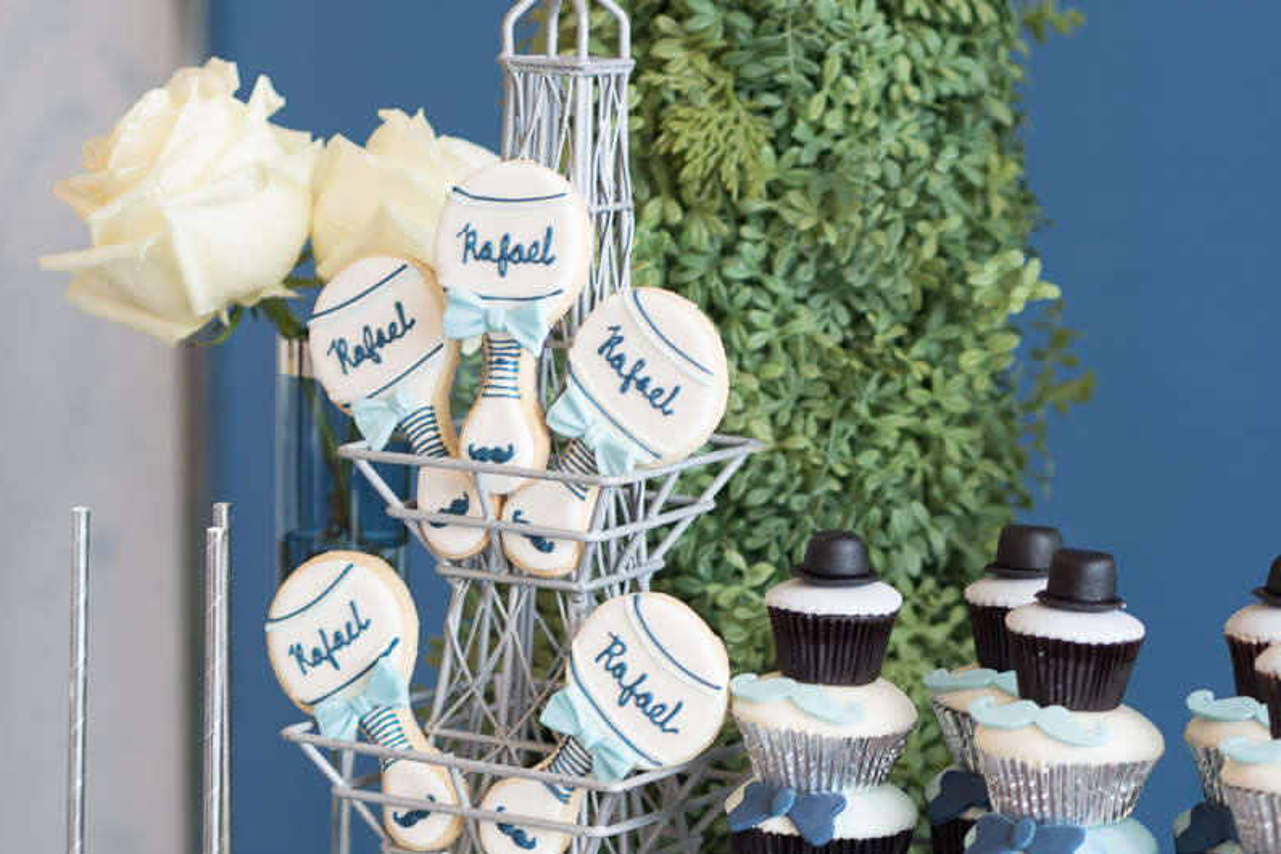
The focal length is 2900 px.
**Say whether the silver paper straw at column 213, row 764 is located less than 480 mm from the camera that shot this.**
No

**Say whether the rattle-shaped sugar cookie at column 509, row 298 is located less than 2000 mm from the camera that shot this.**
Yes

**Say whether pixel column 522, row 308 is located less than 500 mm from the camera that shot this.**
No

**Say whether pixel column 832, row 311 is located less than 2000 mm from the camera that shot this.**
Yes

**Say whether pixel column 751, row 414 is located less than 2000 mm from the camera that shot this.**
Yes

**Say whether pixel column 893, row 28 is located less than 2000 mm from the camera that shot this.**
Yes

